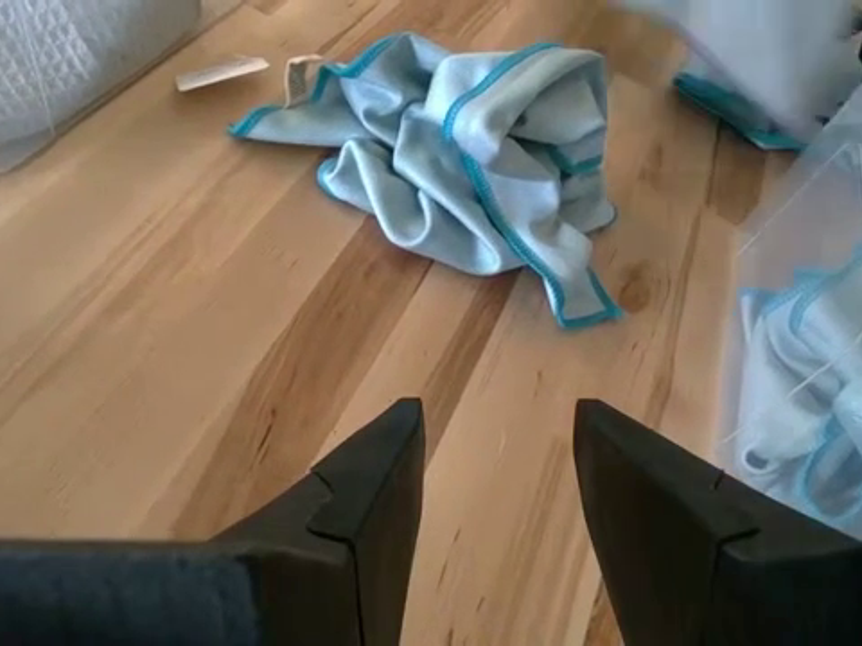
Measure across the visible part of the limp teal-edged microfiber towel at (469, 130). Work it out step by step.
Physical span ≈ 11.2 cm
Endpoints: (410, 251), (508, 53)
Apparent span = √((508 - 410)² + (251 - 53)²) = 221 px
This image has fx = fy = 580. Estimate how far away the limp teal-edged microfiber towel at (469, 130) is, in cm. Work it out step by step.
Depth = focal length · physical span / apparent span = 580 · 11.2 / 221 = 29.4 cm
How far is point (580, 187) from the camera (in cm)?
33.8
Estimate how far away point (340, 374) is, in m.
0.267
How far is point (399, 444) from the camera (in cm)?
8.2
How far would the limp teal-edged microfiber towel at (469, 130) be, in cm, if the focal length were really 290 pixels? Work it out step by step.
Depth = focal length · physical span / apparent span = 290 · 11.2 / 221 = 14.7 cm
